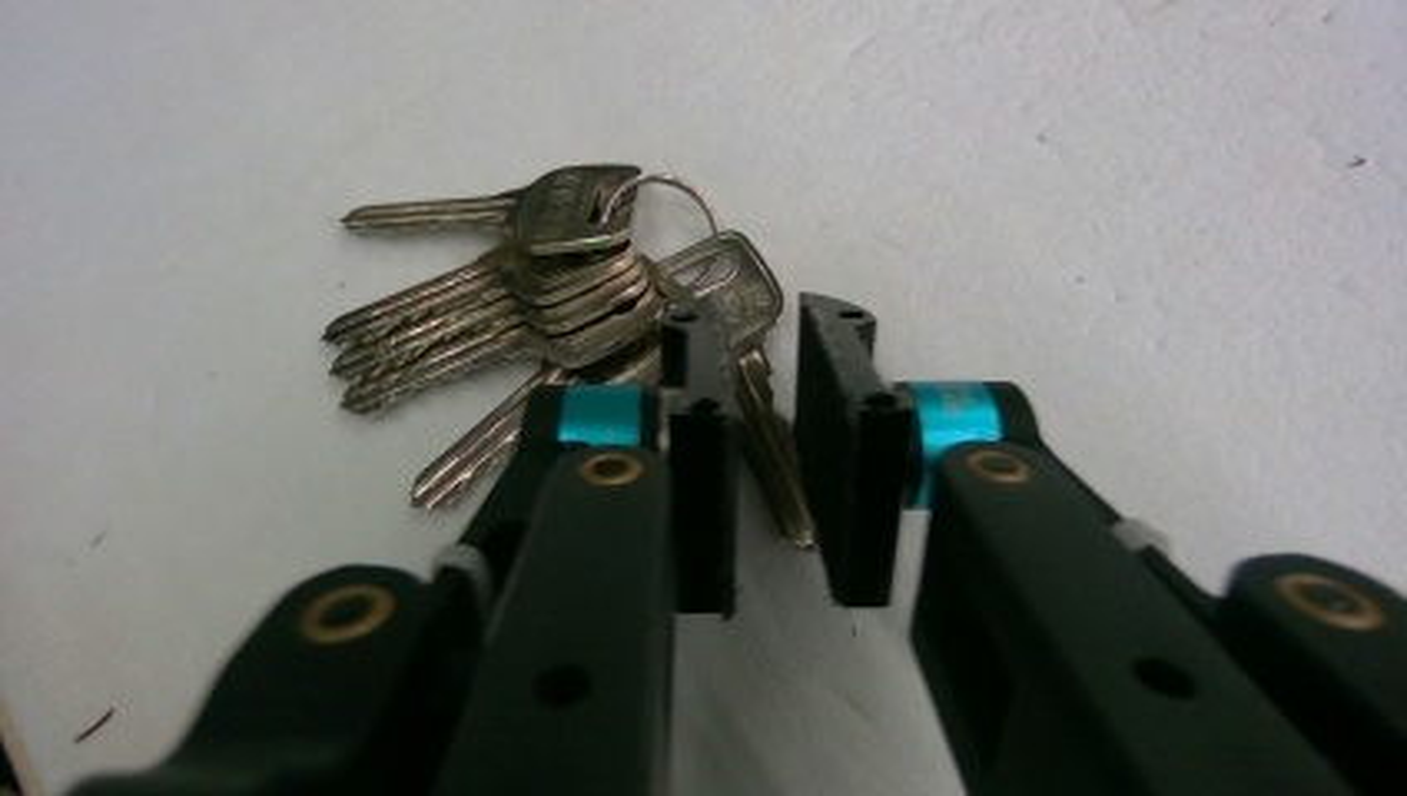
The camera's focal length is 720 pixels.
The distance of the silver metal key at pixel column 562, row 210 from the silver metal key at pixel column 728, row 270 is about twenty-nine millimetres.
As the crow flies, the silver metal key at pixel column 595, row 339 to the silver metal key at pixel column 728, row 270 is twenty-five millimetres.
